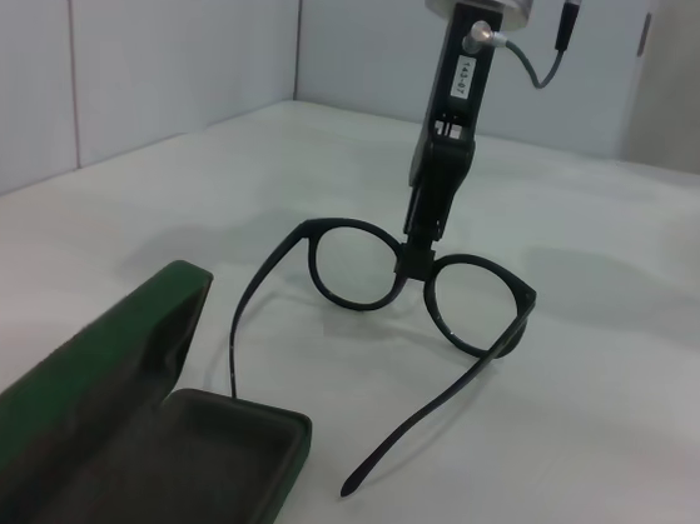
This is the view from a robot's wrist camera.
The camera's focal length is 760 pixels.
Q: How far from the camera would you say the spot at pixel (368,46) is? Give it in cm.
A: I'd estimate 89.4 cm.
Q: Out of the spot at pixel (630,503) and the spot at pixel (570,128), which is closer in?
A: Looks like the spot at pixel (630,503).
Q: Can you tell how far the spot at pixel (193,170) is from the camera? Give it in cm.
A: The spot at pixel (193,170) sits about 66.3 cm away.
Q: I'm wondering how far the spot at pixel (397,298) is from the spot at pixel (193,170). Give it in cm.
A: Roughly 27.0 cm.
Q: What depth does the camera see the spot at pixel (397,298) at? Give it in cm.
A: 47.6 cm.
Q: Which has more distance from the camera: the spot at pixel (48,178) or the spot at pixel (487,277)?
A: Probably the spot at pixel (48,178).
Q: What's the distance between the spot at pixel (487,277) and the spot at pixel (630,503)? Give it in cm.
A: About 22.1 cm.
Q: Give an estimate of the distance between the spot at pixel (48,178) and the spot at pixel (570,128). Give it in cm.
A: It comes to 53.9 cm.
